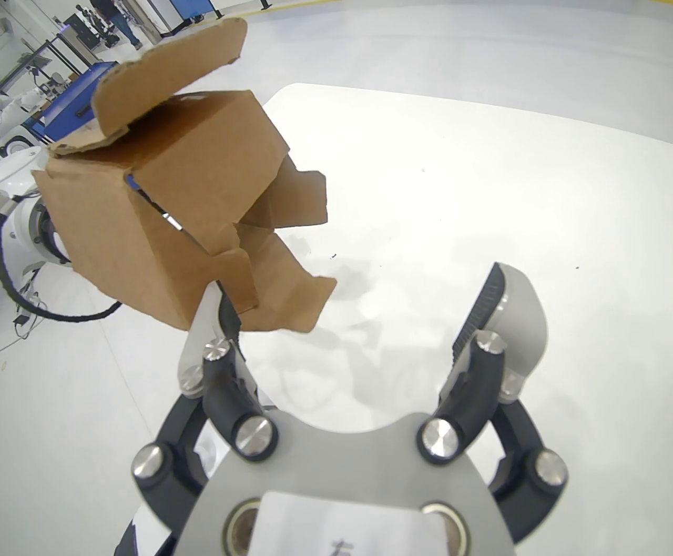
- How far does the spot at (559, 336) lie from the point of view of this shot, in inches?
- About 11 in.
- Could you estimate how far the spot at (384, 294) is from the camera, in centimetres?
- The camera is 34 cm from the spot at (384, 294).
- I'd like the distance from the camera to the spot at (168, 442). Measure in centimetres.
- Estimated at 7 cm.
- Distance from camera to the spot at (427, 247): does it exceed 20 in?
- no
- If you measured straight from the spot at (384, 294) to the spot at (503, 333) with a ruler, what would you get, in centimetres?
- ~27 cm
